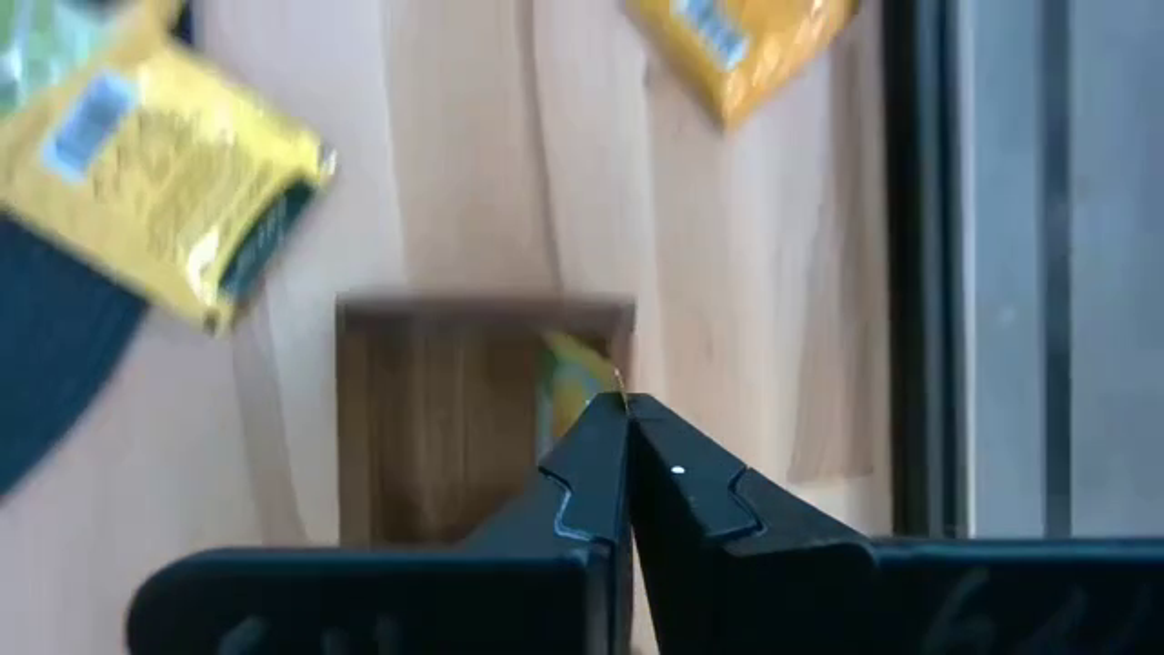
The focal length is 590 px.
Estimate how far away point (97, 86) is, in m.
0.164
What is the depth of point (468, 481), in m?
0.199
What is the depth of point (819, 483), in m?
0.238
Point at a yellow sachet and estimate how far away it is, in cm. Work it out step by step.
Position in the image: (164, 175)
Endpoints: (89, 262), (217, 74)
Apparent size = sqrt((217 - 89)^2 + (262 - 74)^2) = 227 px
Actual size: about 6.6 cm
Depth = focal length * actual size / apparent size = 590 * 6.6 / 227 = 17.2 cm
